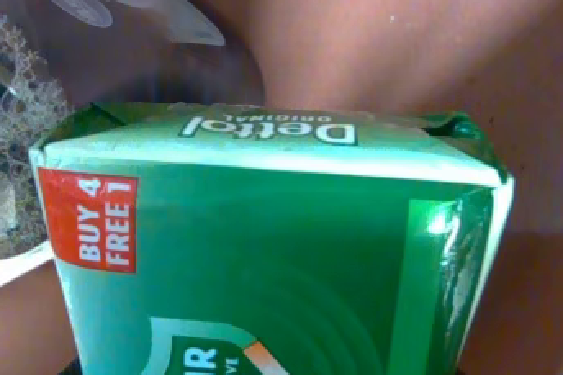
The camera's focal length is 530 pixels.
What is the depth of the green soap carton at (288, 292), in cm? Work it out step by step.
True size ~ 4.9 cm
Edge pixels: (64, 292), (480, 292)
Size in the image = 480 - 64 = 416 px
Distance = focal length * true size / size in the image = 530 * 4.9 / 416 = 6.2 cm
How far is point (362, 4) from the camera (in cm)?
15.1
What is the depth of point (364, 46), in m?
0.15
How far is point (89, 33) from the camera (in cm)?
9.6
